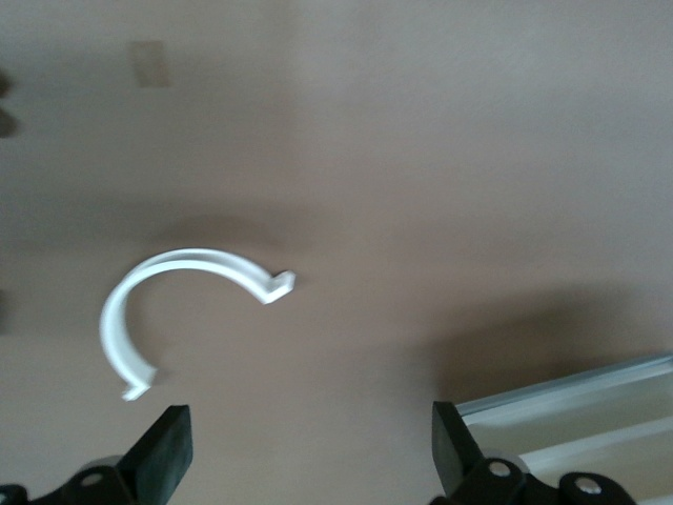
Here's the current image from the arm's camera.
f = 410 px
Comparing how far pixel [640, 302] and pixel [350, 244] are from the camera, the nearer is pixel [350, 244].
Relative to the camera, pixel [198, 385] sits at a depth of 41.1 cm.
Pixel [392, 24] appears at a camera distance of 28.3 cm.
Of pixel [609, 326] and pixel [506, 113], the one farther from the camera is pixel [609, 326].
